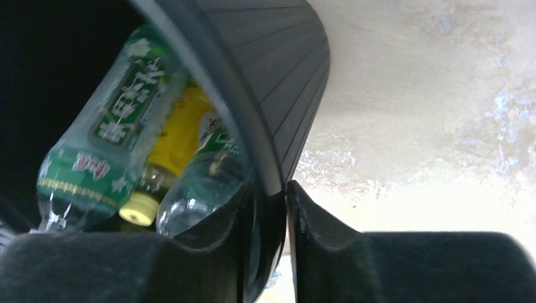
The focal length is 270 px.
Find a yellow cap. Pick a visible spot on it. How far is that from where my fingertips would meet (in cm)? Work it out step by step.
Where the fingertips would meet: pixel (270, 184), depth: about 15.0 cm
Yellow cap: pixel (138, 211), depth: about 17.9 cm
Forward = object depth - fingertip depth = 17.9 - 15.0 = 2.9 cm
Right of the fingertips: about -8.7 cm
Down from the fingertips: about 2.2 cm
Straight-line distance = sqrt(forward^2 + right^2 + down^2) = sqrt(2.9^2 + (-8.7)^2 + 2.2^2) = 9.4 cm
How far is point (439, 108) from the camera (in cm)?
32.5
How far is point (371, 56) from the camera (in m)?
0.334
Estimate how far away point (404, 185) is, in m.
0.360
